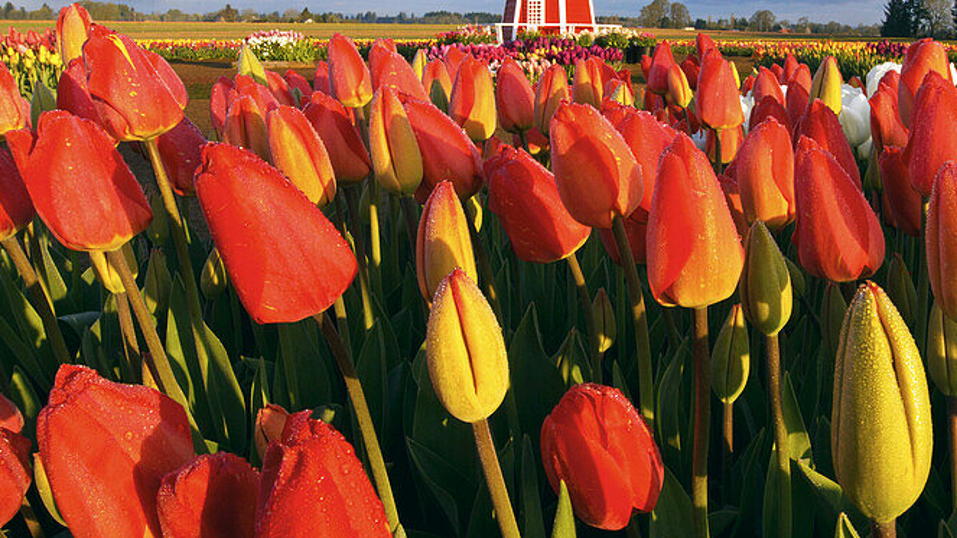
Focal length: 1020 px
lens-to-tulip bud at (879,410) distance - 25.4 centimetres
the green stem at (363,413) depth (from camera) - 38.2 centimetres
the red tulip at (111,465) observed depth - 27.4 centimetres
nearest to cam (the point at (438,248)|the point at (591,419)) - the point at (591,419)
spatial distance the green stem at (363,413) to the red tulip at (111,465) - 11.6 centimetres
